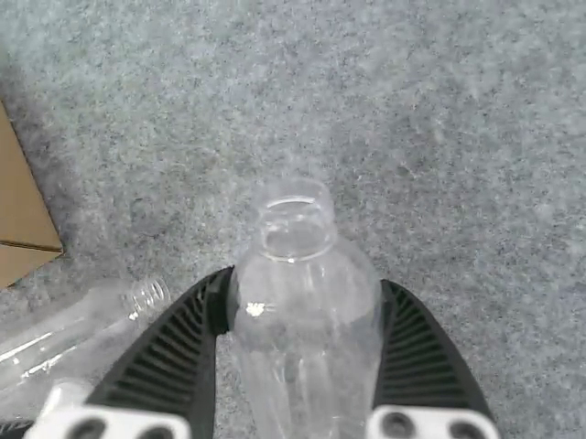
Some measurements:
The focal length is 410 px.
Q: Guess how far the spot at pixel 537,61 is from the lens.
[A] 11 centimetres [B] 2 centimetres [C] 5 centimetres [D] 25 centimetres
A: [D] 25 centimetres
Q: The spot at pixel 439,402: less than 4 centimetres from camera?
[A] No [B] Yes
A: [A] No
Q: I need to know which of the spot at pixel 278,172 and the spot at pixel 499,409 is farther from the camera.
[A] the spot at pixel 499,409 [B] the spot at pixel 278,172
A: [B] the spot at pixel 278,172
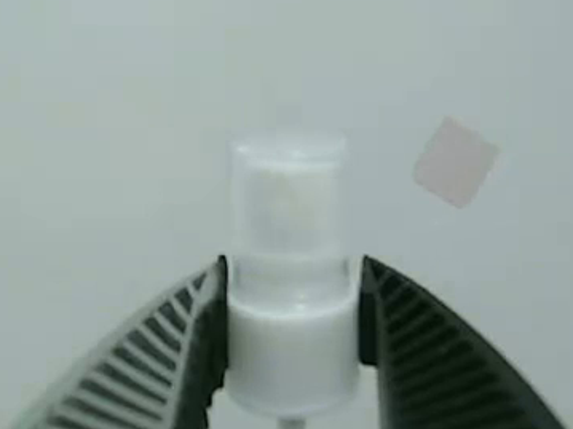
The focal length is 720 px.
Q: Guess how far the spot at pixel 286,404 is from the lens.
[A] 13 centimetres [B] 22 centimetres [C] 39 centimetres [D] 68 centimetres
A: [A] 13 centimetres
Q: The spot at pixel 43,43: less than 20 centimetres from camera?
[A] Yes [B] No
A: [B] No
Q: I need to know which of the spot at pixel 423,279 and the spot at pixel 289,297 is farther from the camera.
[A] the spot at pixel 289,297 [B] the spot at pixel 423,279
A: [B] the spot at pixel 423,279
